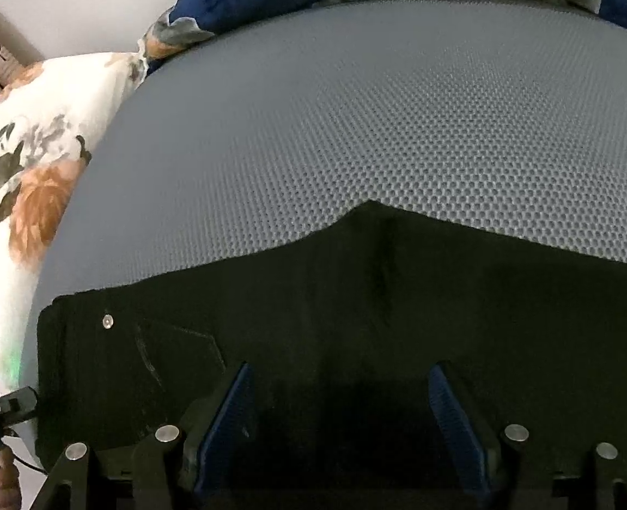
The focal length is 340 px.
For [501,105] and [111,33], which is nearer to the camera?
[501,105]

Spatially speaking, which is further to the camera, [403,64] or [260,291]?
[403,64]

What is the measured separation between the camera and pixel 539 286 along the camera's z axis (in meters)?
0.144

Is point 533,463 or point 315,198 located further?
point 315,198

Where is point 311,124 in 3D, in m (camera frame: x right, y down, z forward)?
(-0.003, -0.106, 0.258)

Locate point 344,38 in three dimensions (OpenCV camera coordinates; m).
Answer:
(0.028, -0.233, 0.306)

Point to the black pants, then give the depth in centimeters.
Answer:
(451, 323), 15.5 centimeters

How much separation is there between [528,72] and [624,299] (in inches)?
7.91

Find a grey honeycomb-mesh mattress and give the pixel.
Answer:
(424, 127)

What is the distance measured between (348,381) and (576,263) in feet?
0.456

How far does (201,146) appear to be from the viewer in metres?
0.302

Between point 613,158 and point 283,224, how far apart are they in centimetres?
24.1

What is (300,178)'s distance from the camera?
0.236m

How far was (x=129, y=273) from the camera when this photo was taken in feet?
0.880

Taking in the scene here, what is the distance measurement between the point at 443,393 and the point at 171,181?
0.291 m

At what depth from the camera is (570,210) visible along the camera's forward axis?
6.20 inches

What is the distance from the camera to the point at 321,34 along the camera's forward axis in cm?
32.6

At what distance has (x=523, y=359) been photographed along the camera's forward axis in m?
0.135

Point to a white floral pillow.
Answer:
(4,181)

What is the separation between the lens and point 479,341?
0.147 metres
